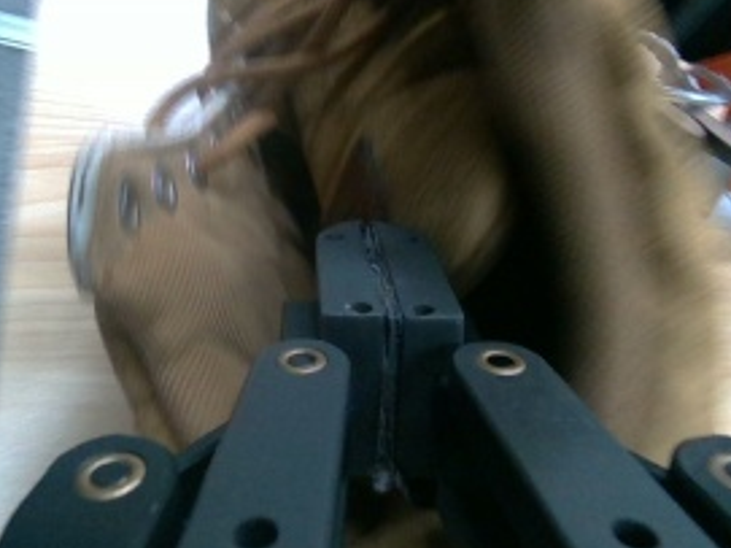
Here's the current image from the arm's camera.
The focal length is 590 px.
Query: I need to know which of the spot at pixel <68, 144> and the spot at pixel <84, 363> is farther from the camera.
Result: Farther: the spot at pixel <68, 144>
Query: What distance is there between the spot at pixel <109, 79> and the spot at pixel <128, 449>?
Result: approx 0.230 m
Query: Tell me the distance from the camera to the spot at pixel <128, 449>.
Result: 0.061 m or so.
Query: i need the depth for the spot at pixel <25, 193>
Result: The spot at pixel <25, 193> sits about 0.194 m away.
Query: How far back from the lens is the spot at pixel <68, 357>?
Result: Around 0.167 m.
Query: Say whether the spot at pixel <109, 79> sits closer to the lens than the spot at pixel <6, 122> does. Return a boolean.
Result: true
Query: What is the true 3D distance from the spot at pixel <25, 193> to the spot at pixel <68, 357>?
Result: Roughly 0.066 m.
